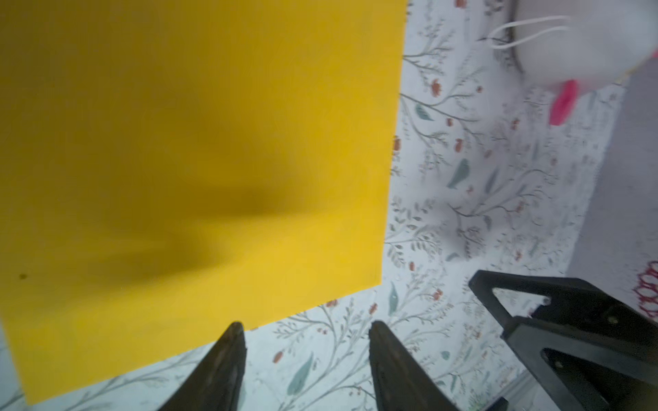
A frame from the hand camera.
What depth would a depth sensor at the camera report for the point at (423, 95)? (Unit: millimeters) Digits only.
164
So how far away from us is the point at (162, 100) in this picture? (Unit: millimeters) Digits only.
94
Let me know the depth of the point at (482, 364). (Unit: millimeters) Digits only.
341
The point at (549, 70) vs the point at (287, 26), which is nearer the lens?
point at (287, 26)
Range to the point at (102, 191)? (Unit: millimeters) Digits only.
91
